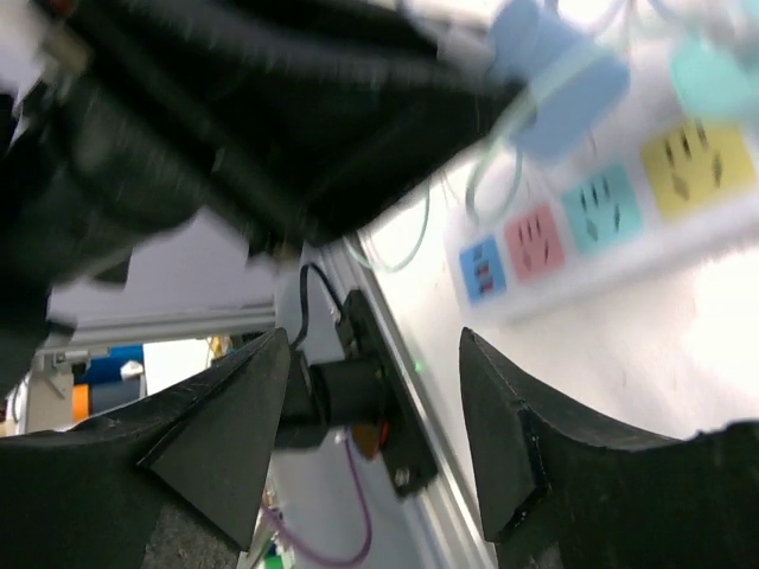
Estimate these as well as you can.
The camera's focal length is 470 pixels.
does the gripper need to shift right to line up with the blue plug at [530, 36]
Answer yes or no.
yes
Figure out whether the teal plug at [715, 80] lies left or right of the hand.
right
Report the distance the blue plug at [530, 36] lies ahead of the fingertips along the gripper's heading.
about 5.8 centimeters
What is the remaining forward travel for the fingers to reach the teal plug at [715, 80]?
about 4.2 centimeters
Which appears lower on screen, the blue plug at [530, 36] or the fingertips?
the fingertips
